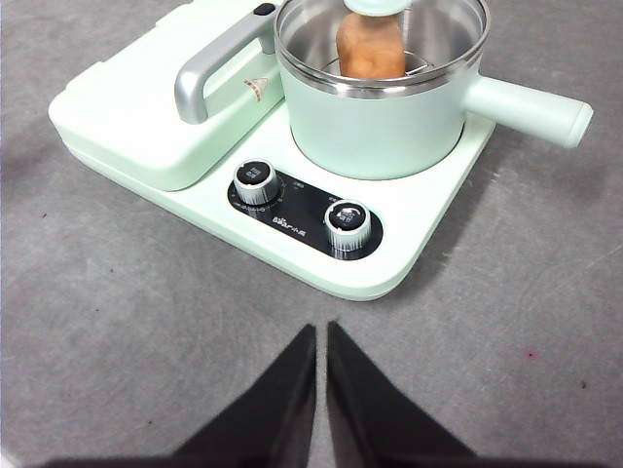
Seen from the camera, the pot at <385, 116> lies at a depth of 0.30 meters.
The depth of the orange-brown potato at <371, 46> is 0.32 meters.
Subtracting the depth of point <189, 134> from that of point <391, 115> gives -0.05 meters.
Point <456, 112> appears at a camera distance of 0.32 meters.
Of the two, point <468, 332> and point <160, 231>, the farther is point <160, 231>.
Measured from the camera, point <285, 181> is 0.36 meters away.
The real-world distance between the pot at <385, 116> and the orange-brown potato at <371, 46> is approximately 0.06 meters.
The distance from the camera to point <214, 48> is 0.36 meters.
